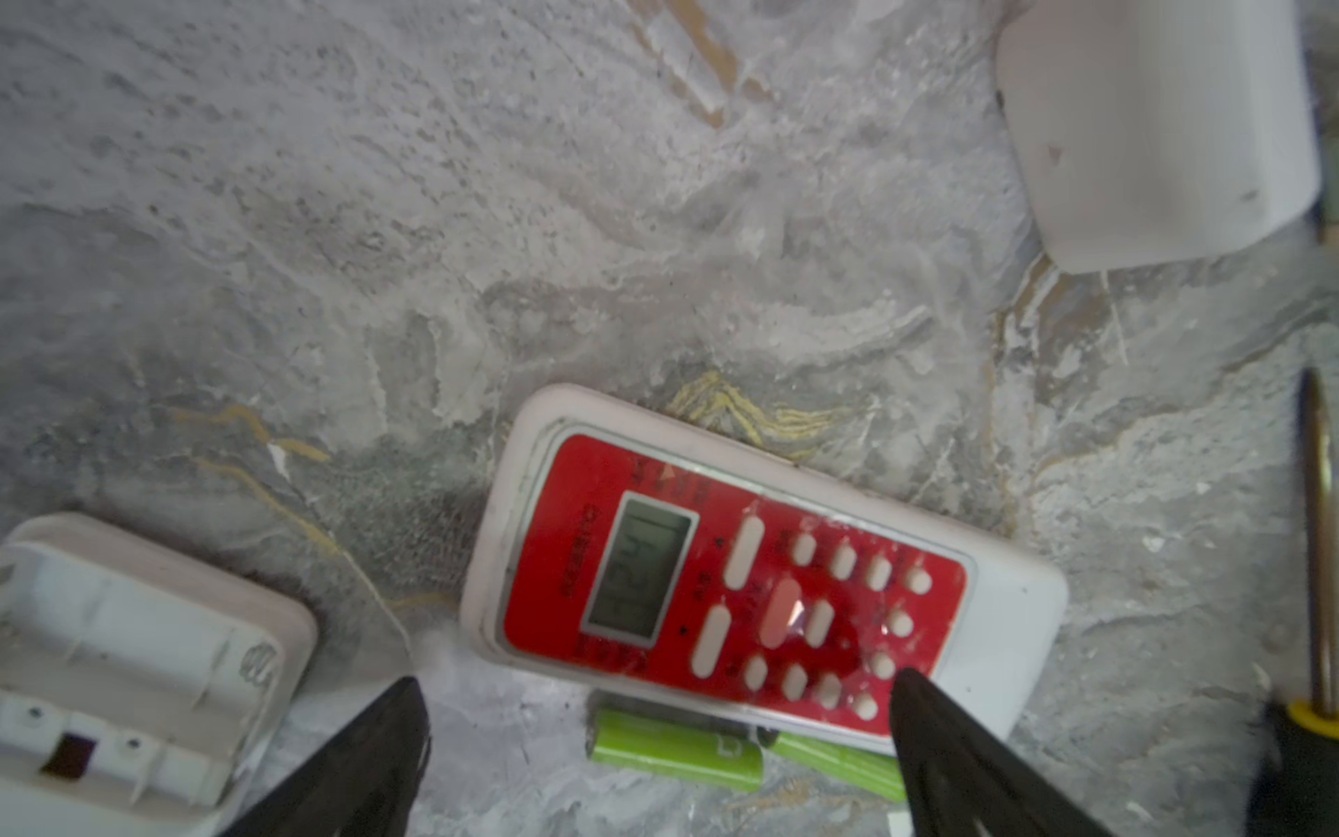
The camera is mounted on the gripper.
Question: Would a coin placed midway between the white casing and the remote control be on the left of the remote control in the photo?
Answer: yes

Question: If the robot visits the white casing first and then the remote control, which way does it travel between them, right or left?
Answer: right

